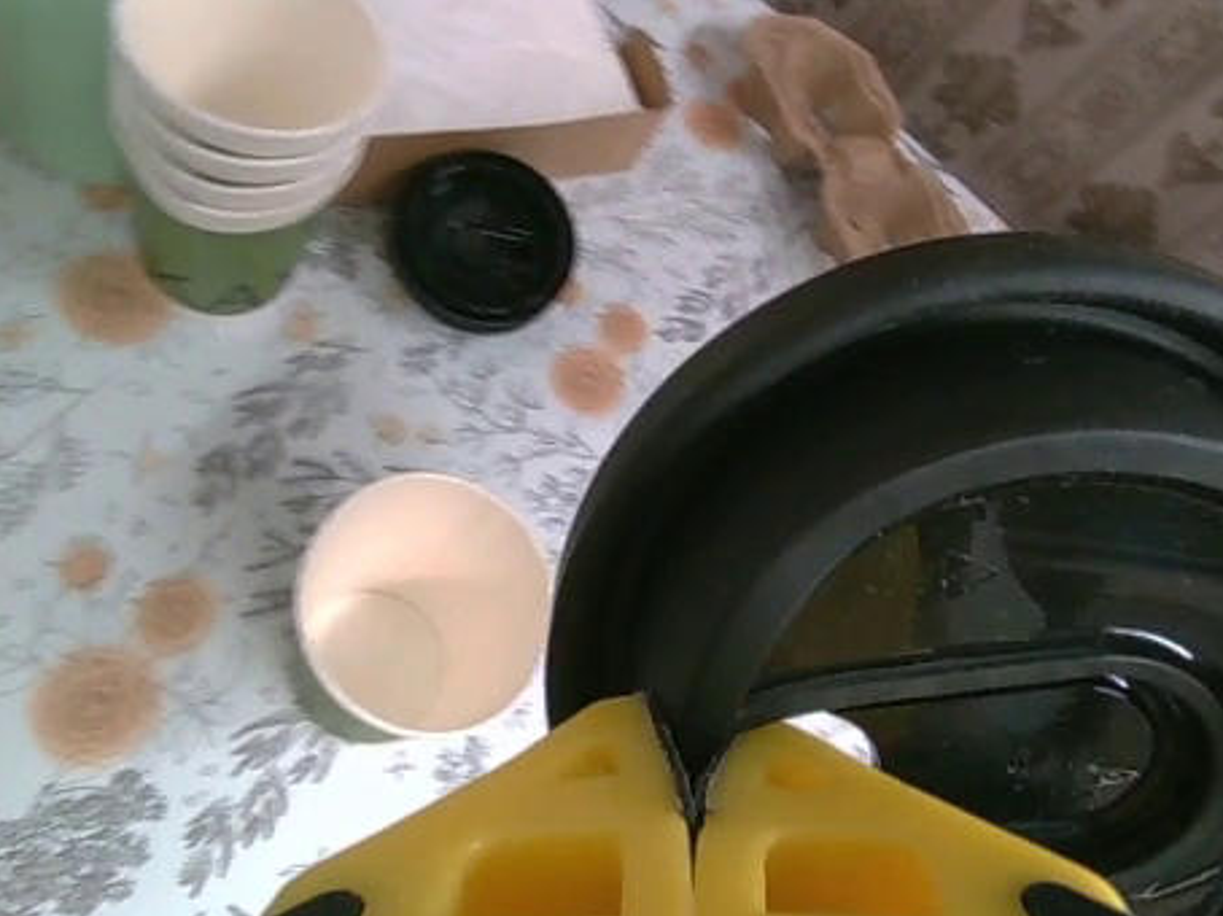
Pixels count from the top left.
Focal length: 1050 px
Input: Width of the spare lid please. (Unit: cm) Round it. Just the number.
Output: 9
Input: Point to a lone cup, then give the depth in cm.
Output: column 421, row 607, 45 cm
